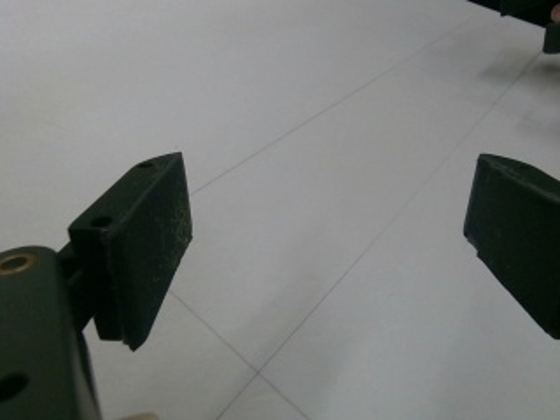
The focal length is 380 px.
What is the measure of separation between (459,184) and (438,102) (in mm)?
104

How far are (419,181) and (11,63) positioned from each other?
29.0cm

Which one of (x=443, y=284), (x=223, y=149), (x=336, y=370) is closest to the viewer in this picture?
(x=336, y=370)

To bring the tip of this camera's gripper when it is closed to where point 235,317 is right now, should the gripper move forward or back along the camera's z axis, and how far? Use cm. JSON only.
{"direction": "forward", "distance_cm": 5.6}

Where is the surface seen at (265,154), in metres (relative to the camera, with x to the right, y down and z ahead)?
(-0.009, -0.034, 0.239)

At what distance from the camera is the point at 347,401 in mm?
145

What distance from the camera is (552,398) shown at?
0.501 feet

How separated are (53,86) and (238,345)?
0.721ft

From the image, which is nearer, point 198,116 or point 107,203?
point 107,203

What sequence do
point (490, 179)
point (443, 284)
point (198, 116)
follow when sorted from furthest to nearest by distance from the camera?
point (198, 116), point (443, 284), point (490, 179)

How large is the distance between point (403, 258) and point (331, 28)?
11.21 inches

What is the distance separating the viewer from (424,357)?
160mm

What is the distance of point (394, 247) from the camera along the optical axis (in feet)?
0.654

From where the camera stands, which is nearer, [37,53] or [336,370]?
[336,370]

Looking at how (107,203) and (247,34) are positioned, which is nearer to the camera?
(107,203)

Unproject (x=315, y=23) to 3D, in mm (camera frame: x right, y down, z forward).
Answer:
(38, -193, 389)

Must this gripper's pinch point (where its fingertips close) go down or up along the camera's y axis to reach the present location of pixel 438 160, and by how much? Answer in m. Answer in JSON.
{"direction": "up", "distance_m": 0.030}

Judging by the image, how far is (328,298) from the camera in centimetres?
17.4

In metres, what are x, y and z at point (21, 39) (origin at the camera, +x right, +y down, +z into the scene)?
(-0.195, -0.130, 0.299)

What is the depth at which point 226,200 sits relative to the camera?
0.209m

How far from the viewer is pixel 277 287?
175 mm

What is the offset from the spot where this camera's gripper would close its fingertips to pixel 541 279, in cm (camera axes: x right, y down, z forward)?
(4.5, 2.0, -2.9)

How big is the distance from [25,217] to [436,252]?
20.6 centimetres

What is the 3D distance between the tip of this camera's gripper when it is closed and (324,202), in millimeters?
110

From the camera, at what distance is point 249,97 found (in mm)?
281

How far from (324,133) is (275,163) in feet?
0.164

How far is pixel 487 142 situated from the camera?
0.917 ft
